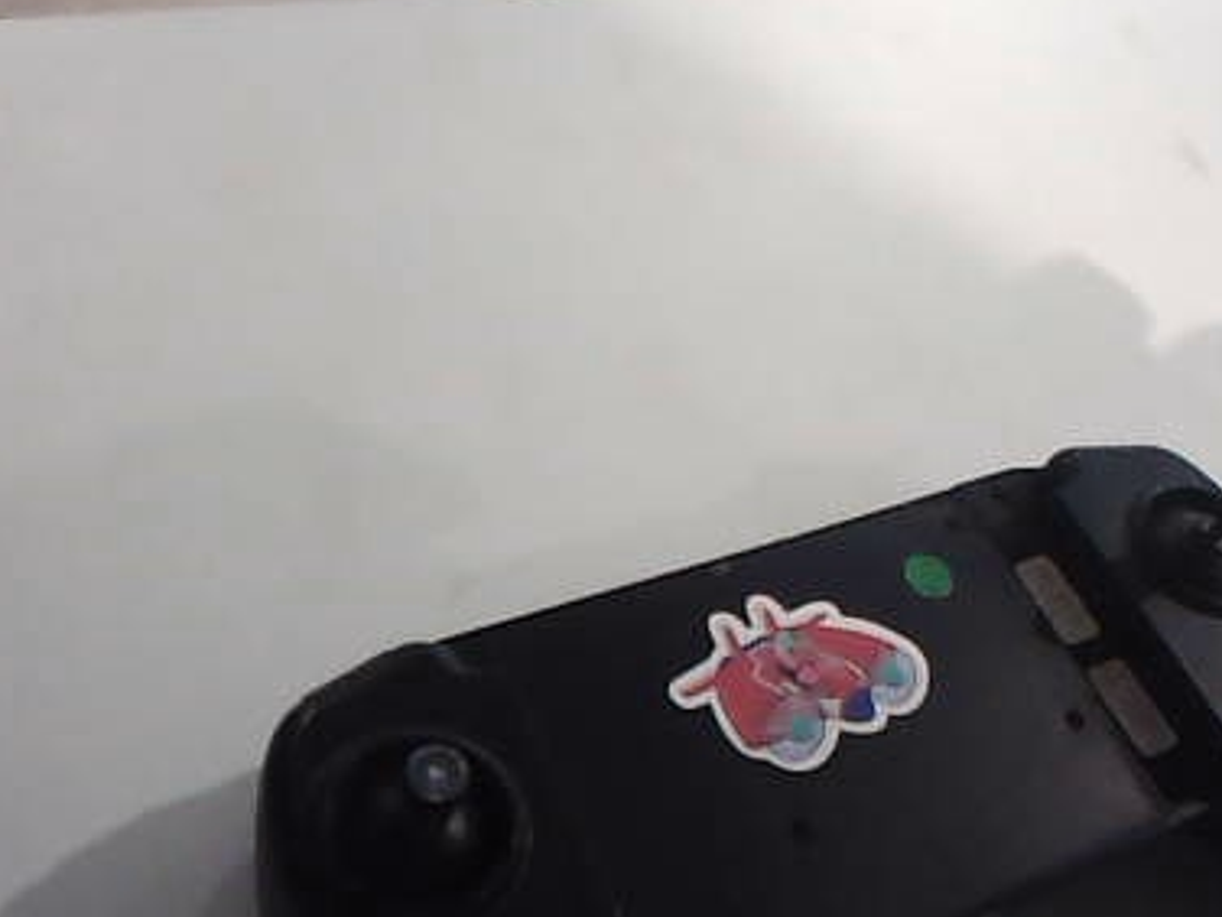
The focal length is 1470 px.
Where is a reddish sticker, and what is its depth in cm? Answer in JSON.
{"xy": [807, 677], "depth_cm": 27.0}
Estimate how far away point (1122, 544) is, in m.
0.30
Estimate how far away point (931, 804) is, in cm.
26.3
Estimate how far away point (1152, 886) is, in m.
0.30
